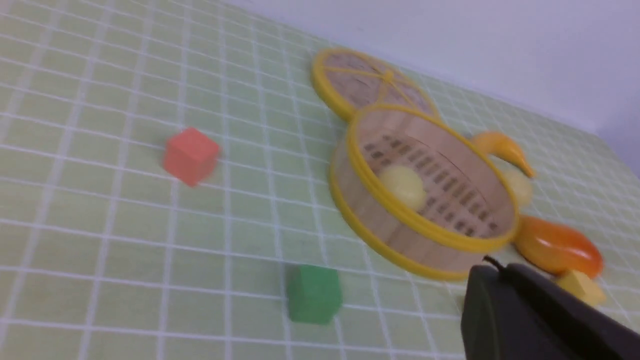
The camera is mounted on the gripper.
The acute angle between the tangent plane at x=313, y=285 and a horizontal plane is 4 deg.
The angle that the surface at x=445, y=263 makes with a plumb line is 0 deg.
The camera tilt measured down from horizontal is 38 deg.
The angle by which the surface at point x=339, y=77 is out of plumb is 74 deg.
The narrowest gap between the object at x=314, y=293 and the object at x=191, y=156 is 0.127 m.
